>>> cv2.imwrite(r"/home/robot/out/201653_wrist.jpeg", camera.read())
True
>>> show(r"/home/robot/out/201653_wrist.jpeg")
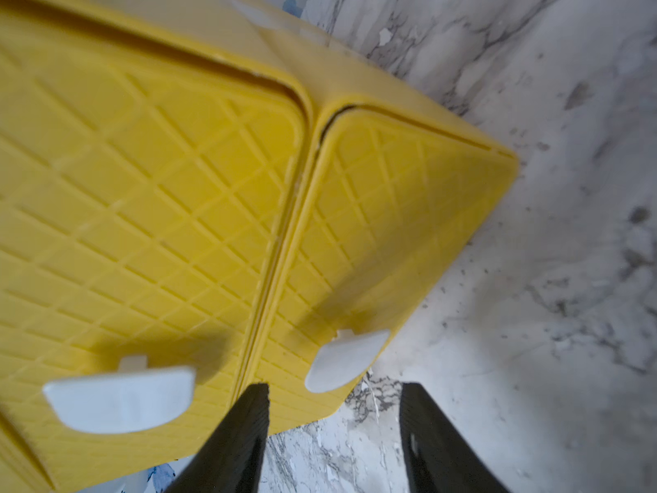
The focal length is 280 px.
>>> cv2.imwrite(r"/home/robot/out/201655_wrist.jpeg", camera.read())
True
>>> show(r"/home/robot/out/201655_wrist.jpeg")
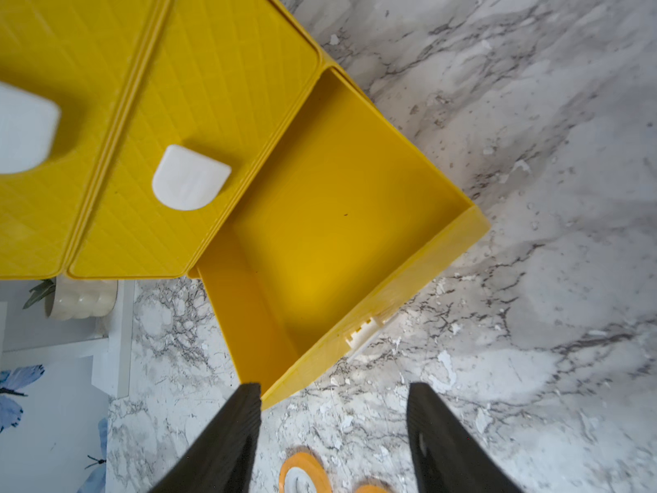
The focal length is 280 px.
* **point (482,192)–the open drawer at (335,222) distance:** 106 mm
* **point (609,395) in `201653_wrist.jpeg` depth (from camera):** 75 mm
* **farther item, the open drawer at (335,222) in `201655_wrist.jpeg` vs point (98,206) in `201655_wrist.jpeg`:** the open drawer at (335,222) in `201655_wrist.jpeg`
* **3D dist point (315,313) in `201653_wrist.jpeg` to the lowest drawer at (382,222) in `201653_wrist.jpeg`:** 38 mm
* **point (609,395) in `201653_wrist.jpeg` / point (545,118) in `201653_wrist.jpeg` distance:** 77 mm
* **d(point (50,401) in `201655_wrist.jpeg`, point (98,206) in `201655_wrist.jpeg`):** 606 mm
